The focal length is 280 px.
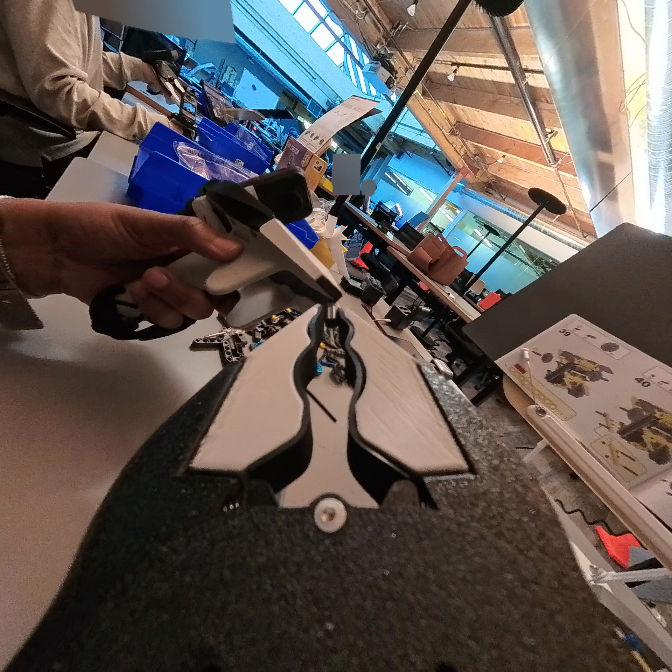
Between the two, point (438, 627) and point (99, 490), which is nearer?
point (438, 627)

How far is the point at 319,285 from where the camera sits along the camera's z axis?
153 mm

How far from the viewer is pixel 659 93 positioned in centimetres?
206.7

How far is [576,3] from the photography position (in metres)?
1.905

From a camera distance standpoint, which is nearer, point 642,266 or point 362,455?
point 362,455

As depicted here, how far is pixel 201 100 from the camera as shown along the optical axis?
2030 millimetres

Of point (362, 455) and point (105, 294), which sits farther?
point (105, 294)

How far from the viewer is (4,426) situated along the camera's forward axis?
163 millimetres

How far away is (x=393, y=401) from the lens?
0.081m

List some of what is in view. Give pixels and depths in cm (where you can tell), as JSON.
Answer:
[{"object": "small grey connector", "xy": [330, 312]}, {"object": "instruction booklet", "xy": [596, 392], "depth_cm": 33.6}]

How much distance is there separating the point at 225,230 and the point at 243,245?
1.13 inches

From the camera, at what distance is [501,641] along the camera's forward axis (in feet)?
0.127

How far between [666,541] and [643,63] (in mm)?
3604

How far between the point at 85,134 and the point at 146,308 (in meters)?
1.000

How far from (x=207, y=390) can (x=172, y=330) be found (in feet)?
0.507

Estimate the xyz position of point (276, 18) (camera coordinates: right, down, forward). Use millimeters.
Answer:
(-997, -5302, 4711)

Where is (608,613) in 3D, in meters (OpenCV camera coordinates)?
(0.151, 0.154, 0.156)

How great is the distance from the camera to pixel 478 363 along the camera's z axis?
2.030 m
